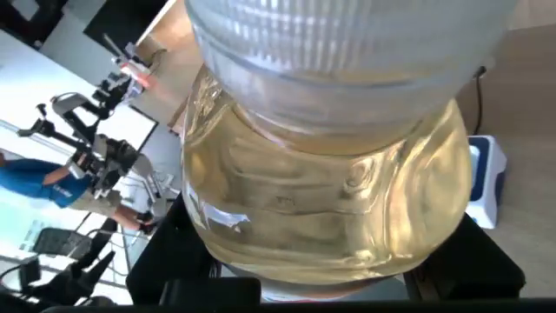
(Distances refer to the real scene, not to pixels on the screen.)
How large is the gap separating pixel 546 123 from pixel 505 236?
0.555 ft

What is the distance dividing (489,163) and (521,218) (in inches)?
3.03

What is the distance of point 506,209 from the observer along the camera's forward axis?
0.355 m

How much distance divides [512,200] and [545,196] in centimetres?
3.1

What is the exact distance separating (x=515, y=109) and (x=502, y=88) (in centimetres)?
4.9

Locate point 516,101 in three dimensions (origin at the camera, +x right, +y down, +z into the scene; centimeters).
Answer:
(36.0, -8.2, 41.7)

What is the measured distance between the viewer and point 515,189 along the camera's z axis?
359 mm

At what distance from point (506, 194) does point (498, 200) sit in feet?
0.047

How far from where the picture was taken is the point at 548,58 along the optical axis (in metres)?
0.418

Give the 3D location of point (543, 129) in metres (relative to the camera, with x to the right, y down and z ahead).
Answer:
(0.358, -0.035, 0.373)

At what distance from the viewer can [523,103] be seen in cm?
40.9

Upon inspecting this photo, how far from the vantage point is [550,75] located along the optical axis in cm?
40.4

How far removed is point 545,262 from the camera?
1.001ft

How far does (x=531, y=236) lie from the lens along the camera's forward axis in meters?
0.323

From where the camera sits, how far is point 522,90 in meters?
0.419

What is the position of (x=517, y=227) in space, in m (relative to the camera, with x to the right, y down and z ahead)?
(0.292, 0.087, 0.337)

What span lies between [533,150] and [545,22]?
23.2cm

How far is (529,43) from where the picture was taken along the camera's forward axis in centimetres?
45.1
